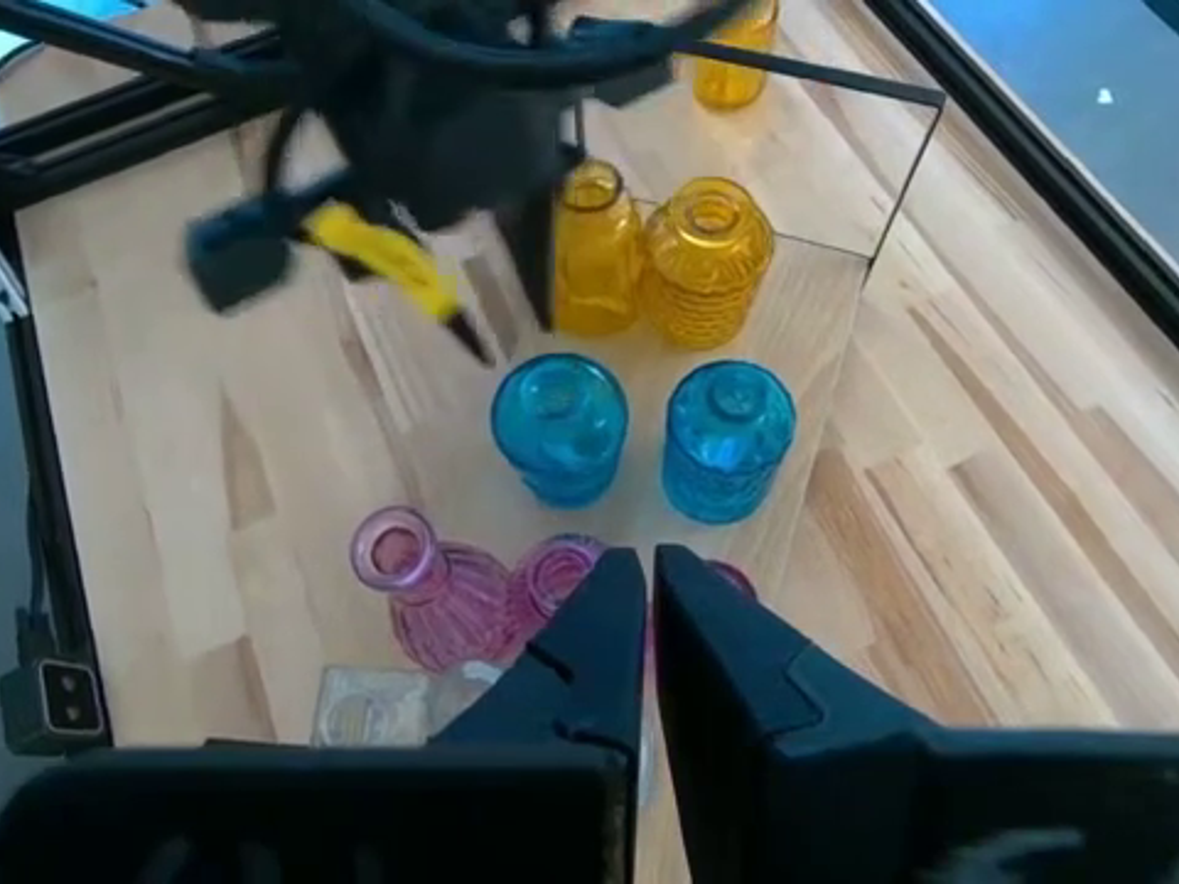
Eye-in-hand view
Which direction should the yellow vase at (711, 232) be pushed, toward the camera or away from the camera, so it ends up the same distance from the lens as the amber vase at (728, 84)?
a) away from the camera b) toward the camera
a)

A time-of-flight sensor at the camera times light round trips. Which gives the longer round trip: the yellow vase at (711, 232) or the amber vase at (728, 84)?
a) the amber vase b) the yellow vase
a)

